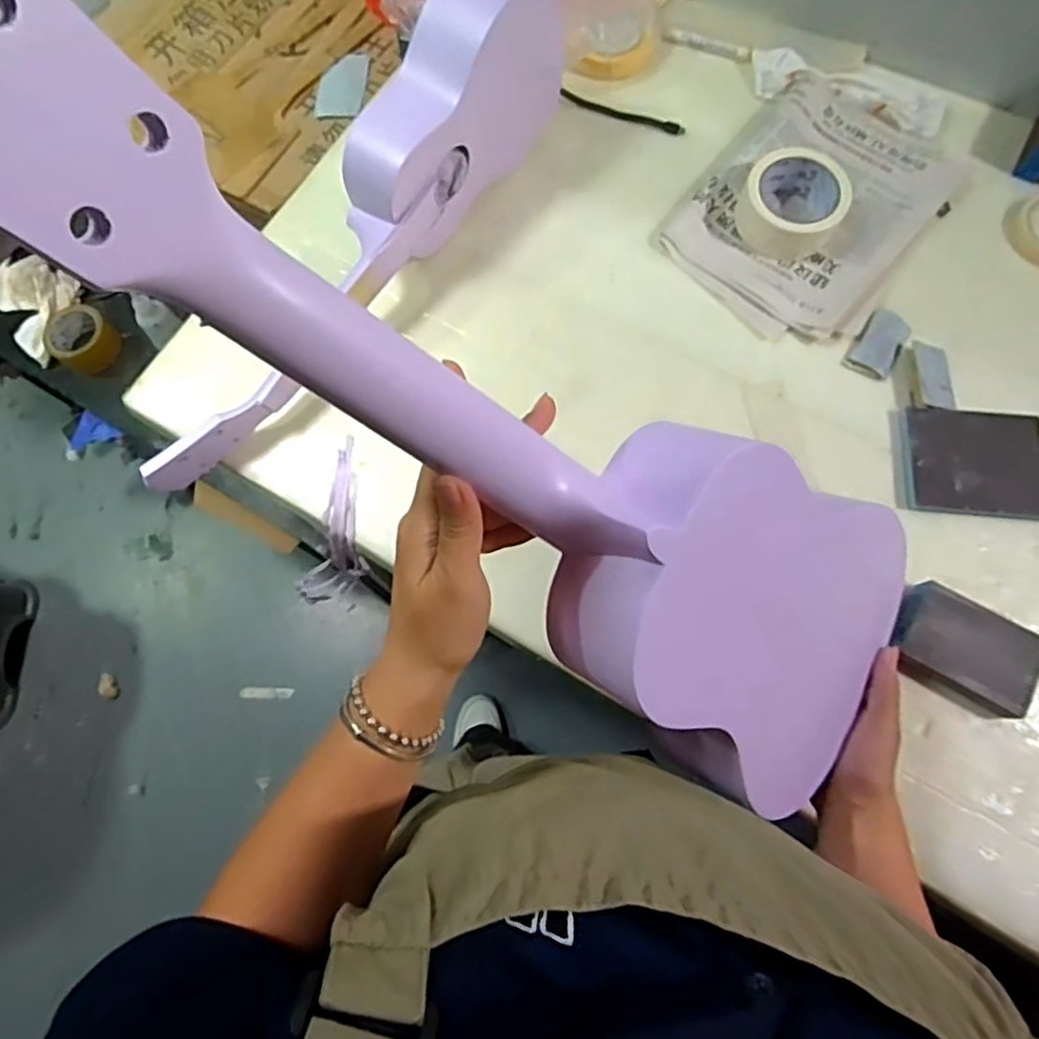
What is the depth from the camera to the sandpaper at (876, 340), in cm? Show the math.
Edge pixels: (894, 312), (862, 375)
Actual size across the line of sight ≈ 6.7 cm
Size in pixels = √((894 − 862)² + (375 − 312)²) = 71 px
Focal length ≈ 680 px
Distance = focal length × actual size ÷ size in pixels = 680 × 6.7 ÷ 71 = 64.2 cm
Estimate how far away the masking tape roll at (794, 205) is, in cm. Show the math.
Edge pixels: (735, 204), (852, 204)
Actual size across the line of sight ≈ 11.7 cm
Size in pixels = 852 − 735 = 117 px
Distance = focal length × actual size ÷ size in pixels = 680 × 11.7 ÷ 117 = 68.0 cm
